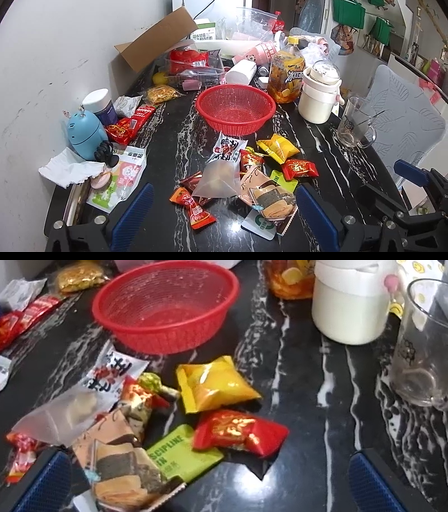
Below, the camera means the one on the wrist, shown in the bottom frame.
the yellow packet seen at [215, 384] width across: 6.2 centimetres
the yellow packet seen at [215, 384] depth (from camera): 31.0 centimetres
